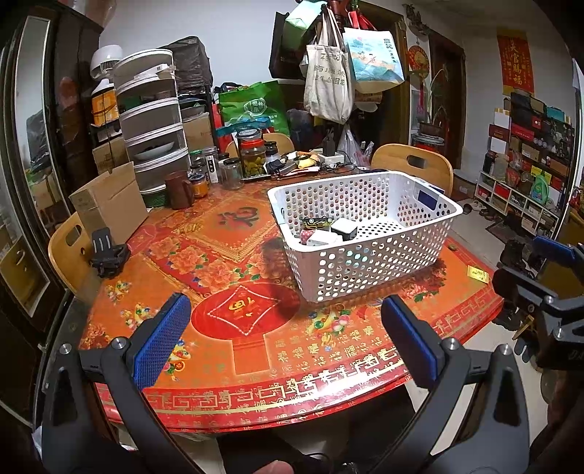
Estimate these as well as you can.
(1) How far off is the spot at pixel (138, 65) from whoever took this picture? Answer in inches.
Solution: 18.8
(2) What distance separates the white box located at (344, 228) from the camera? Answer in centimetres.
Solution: 43.8
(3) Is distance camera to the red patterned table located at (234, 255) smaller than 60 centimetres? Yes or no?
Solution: Yes.
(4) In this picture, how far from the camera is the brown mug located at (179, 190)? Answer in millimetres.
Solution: 666
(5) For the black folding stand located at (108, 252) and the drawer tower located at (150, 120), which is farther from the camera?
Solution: drawer tower
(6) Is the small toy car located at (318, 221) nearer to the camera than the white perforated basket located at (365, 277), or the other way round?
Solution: white perforated basket
